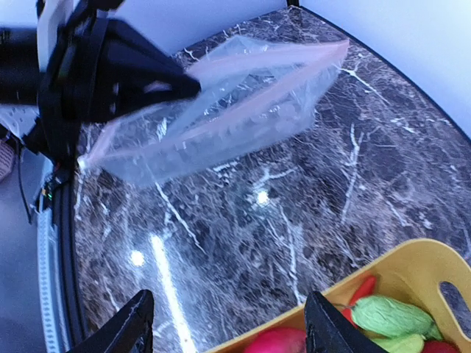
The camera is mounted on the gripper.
What is the depth gap between the gripper fingertips and the yellow basket at [411, 272], along the approach direction only?
81 millimetres
Operator question: how far should I jog the arm left/right and up/down to center on the food at [380, 314]?
right 144 millimetres, then down 111 millimetres
In the direction the gripper is pointing, how far off is the food at [380, 314]?
50 millimetres
Estimate the left/right move needed to align the gripper with the yellow basket at [411, 272].
right 192 millimetres
